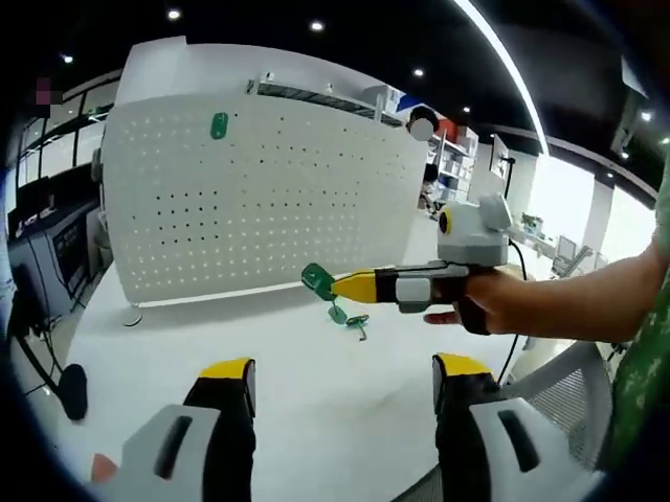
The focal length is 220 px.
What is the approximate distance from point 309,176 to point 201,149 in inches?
7.96

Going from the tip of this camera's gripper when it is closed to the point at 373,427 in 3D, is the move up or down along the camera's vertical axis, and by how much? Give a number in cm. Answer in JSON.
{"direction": "down", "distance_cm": 15.7}

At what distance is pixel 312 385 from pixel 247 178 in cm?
33.3

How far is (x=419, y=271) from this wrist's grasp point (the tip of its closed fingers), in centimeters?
11.3

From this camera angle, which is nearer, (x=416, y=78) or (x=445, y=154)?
(x=416, y=78)

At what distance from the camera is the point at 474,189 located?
14.967 feet

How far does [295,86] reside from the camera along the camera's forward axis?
5.697 feet

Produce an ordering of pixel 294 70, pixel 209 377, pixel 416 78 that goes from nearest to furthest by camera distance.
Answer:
pixel 209 377, pixel 294 70, pixel 416 78

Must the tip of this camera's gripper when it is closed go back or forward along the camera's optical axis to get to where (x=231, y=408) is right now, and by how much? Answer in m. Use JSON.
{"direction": "back", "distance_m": 0.068}

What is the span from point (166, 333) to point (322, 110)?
18.80 inches

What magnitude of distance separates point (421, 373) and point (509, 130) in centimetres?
564.8

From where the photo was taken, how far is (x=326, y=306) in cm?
42.7

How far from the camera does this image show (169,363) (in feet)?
0.728

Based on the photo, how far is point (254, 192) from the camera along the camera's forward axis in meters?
0.349

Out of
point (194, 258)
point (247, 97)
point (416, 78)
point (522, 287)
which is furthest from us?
point (416, 78)

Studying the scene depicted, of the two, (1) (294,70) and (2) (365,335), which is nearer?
(2) (365,335)

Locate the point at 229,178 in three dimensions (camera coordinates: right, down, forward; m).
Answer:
(-0.182, -0.128, 0.315)

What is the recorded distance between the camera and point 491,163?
1.455 metres

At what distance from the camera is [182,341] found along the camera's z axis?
0.268 m

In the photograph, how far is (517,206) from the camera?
12.780 feet

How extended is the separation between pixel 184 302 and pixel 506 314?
1.641 feet

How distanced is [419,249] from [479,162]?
533.6 centimetres

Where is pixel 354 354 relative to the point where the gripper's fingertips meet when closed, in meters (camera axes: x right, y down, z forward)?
(0.024, 0.103, 0.200)

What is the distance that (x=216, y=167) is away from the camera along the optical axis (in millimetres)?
294

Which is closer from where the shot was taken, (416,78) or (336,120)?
(336,120)

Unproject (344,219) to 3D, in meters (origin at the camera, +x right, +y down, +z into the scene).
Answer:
(0.009, -0.081, 0.474)

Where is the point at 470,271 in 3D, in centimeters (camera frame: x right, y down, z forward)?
(12.1, 1.4, 18.2)
